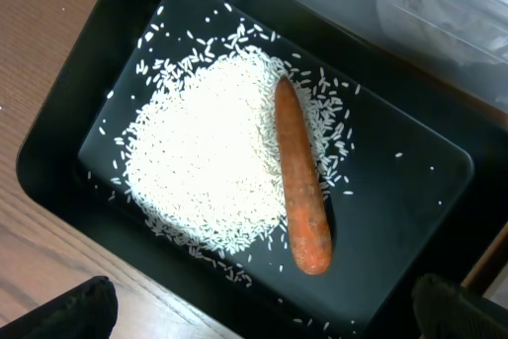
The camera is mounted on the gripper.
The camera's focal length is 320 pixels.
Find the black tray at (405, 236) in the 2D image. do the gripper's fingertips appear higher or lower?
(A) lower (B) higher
(A)
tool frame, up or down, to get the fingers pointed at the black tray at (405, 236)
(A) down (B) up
(A)
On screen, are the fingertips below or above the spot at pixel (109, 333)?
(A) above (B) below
(A)
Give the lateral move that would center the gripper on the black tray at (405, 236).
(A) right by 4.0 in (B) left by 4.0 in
(A)
